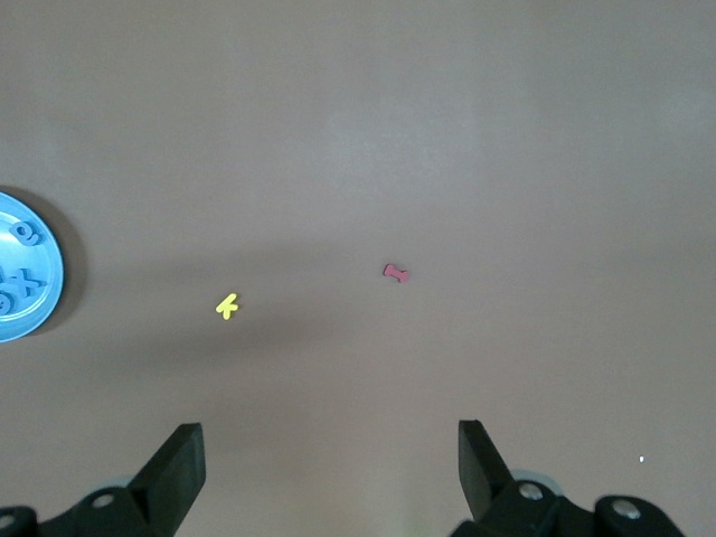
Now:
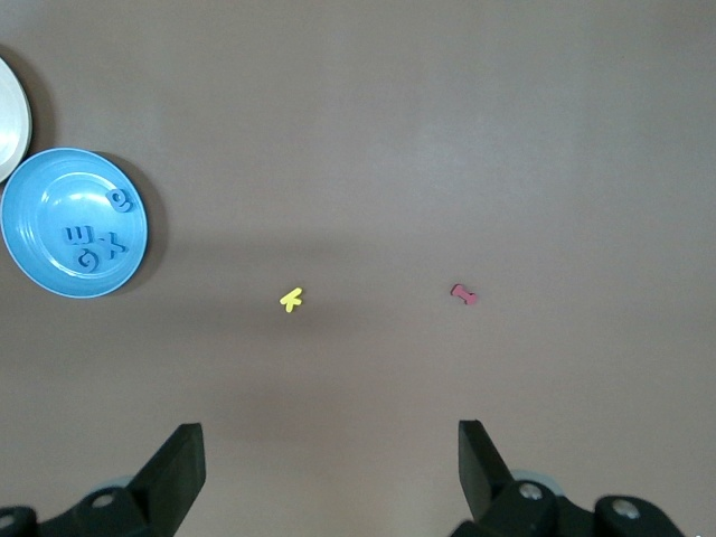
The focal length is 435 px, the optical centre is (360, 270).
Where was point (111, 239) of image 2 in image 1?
[24, 276]
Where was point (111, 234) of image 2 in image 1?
[23, 270]
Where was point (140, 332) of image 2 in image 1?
[74, 367]
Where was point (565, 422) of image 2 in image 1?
[511, 377]
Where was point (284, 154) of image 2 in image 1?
[195, 162]
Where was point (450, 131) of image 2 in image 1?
[356, 116]
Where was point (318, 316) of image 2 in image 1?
[257, 318]
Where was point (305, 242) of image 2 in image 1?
[232, 246]
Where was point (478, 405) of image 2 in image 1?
[428, 377]
